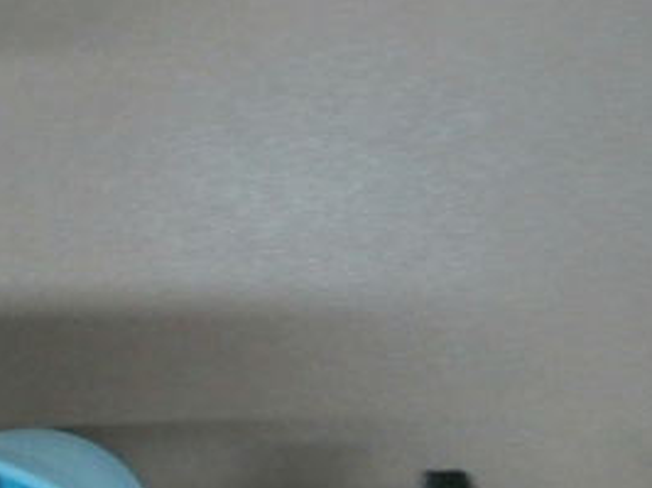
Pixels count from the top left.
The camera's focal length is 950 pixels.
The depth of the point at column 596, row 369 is 22.5 cm.
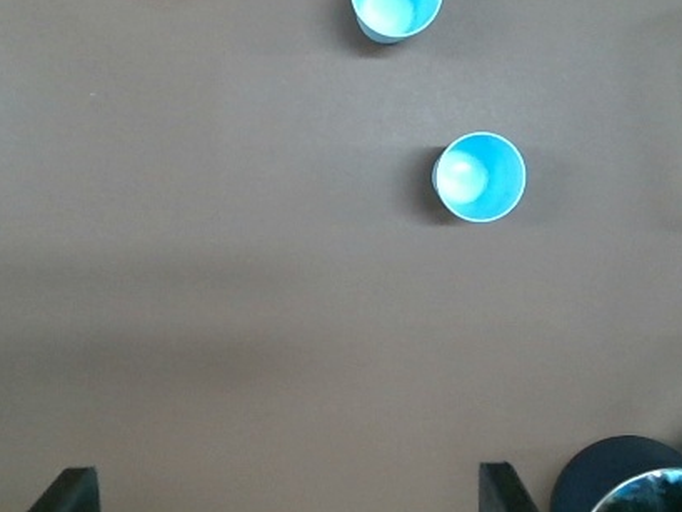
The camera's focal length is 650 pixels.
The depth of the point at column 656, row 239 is 64.3 cm.
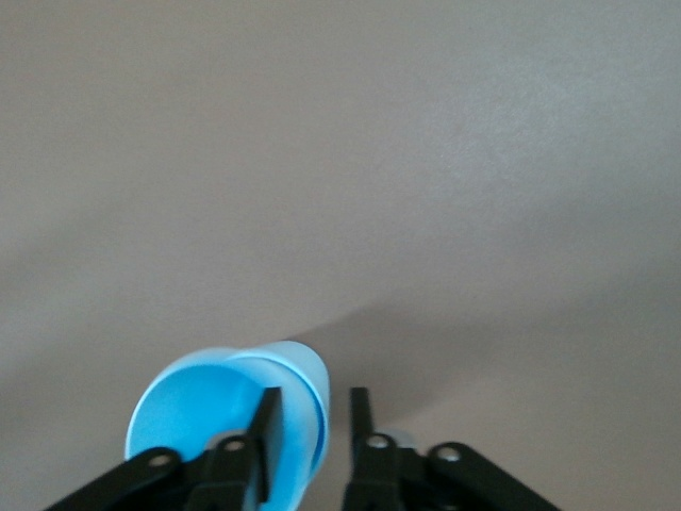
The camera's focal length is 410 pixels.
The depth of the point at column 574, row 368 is 26.5 cm.
